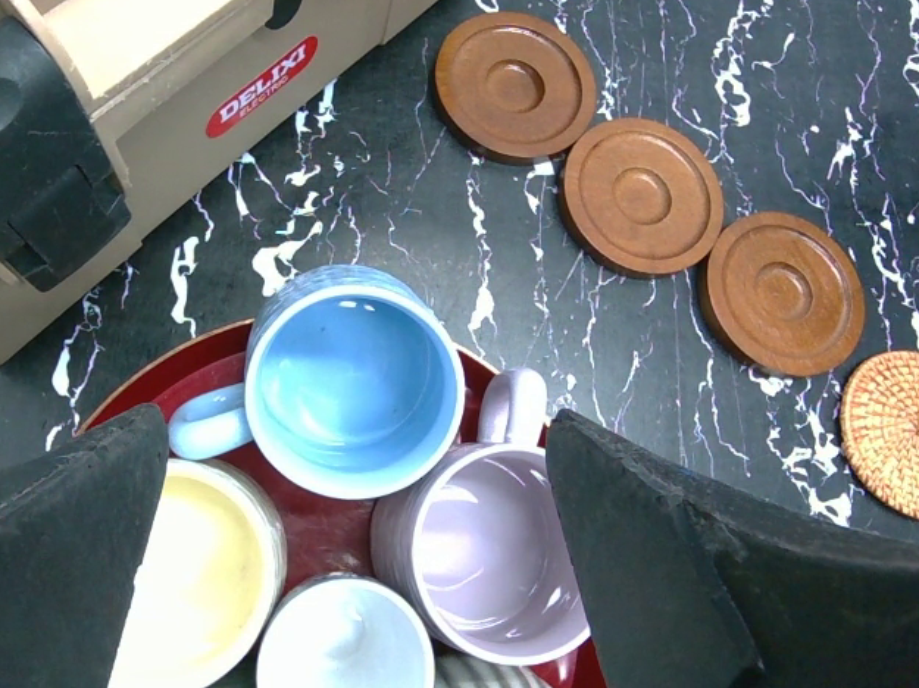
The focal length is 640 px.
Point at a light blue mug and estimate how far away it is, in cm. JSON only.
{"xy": [347, 399], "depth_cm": 32.8}
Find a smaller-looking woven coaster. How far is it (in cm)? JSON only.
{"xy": [915, 416], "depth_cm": 39.7}
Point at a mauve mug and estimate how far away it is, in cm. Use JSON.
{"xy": [469, 546], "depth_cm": 33.2}
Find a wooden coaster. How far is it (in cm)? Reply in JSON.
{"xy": [643, 193], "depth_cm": 41.1}
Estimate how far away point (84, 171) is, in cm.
20.0
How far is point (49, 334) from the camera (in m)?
0.35
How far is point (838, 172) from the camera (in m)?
0.44
